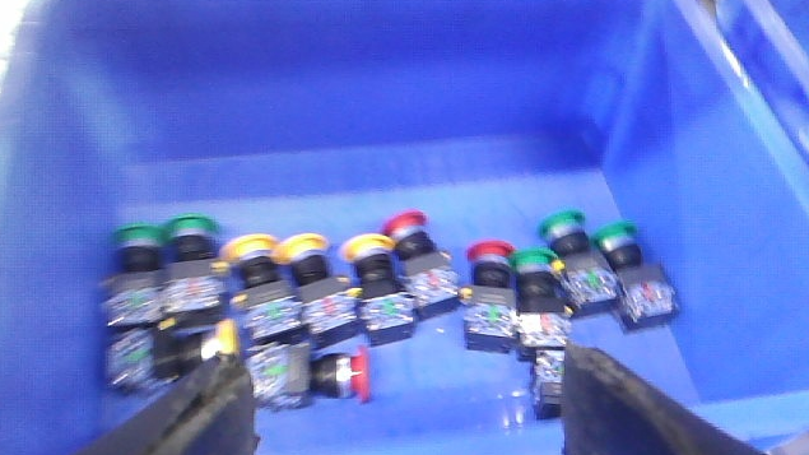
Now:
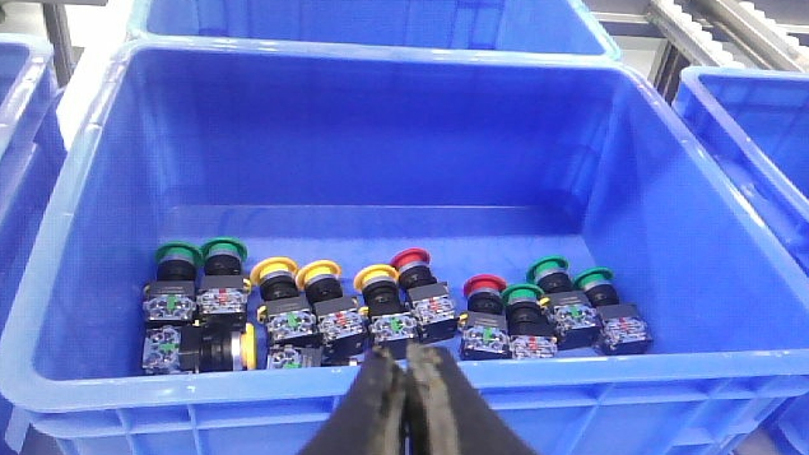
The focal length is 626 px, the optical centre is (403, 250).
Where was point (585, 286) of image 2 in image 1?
[605, 244]
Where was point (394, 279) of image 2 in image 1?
[387, 250]
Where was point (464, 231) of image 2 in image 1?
[466, 174]
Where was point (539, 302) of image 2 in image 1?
[552, 269]
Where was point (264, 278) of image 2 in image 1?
[241, 259]
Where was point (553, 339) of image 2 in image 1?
[567, 314]
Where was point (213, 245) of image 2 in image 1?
[178, 222]
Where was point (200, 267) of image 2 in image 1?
[165, 251]
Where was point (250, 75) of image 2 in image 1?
[195, 17]
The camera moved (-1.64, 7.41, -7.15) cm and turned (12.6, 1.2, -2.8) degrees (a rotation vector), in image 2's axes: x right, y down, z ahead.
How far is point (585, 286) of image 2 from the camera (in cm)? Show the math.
Match in image 1: (605, 244)
Lens distortion: small
Without the rotation = (605, 244) rotated by (-12.6, -1.2, 2.8) degrees = (592, 393)
Shift in y = 393 - 286 = 107 px
Pixels from centre = 393 - 250 = 143 px
Depth = (focal length * move down - pixels from centre * move ahead) / shift = (626 * 7.41 - 143 * (-7.15)) / 107 = (4638.66 - (-1022.45)) / 107 = 5661.11 / 107 = 52.9 cm
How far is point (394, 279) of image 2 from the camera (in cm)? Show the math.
Match in image 1: (387, 250)
Lens distortion: small
Without the rotation = (387, 250) rotated by (-12.6, -1.2, 2.8) degrees = (370, 389)
Shift in y = 389 - 279 = 110 px
Pixels from centre = 389 - 250 = 139 px
Depth = (focal length * move down - pixels from centre * move ahead) / shift = (626 * 7.41 - 139 * (-7.15)) / 110 = (4638.66 - (-993.85)) / 110 = 5632.51 / 110 = 51.2 cm
